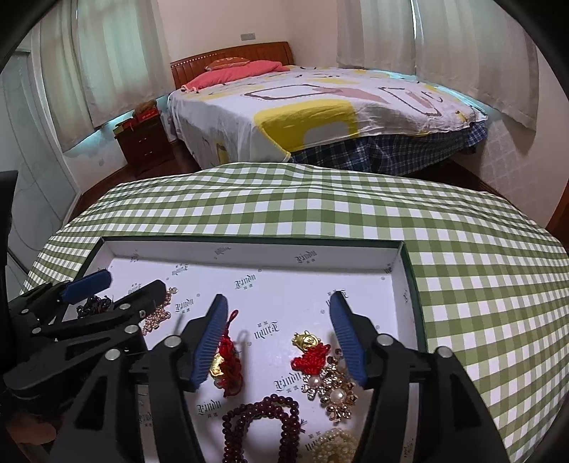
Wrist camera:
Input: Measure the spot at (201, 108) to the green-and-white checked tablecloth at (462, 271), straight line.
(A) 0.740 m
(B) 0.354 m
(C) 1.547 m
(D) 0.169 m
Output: (A) 0.740 m
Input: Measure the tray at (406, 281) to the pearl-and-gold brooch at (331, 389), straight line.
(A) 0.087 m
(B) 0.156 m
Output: (A) 0.087 m
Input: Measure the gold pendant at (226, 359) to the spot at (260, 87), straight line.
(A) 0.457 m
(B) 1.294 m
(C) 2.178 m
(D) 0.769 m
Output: (D) 0.769 m
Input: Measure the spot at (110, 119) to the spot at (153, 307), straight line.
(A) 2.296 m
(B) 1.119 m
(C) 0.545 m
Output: (A) 2.296 m
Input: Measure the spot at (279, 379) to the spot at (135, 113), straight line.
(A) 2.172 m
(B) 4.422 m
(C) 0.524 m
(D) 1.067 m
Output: (A) 2.172 m
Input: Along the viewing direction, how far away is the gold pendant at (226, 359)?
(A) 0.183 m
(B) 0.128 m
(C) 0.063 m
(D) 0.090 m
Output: (B) 0.128 m
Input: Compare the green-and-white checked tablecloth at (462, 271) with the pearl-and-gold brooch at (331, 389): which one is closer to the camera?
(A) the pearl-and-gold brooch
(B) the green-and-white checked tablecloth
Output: (A) the pearl-and-gold brooch
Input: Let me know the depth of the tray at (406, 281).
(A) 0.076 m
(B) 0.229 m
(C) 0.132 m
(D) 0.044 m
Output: (C) 0.132 m
